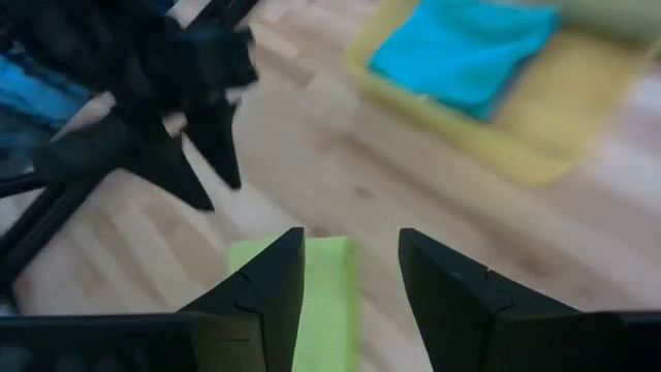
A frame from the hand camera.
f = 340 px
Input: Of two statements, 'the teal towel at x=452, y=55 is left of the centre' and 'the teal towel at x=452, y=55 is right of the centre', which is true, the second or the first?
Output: the second
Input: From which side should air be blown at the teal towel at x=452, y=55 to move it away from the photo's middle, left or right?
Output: left
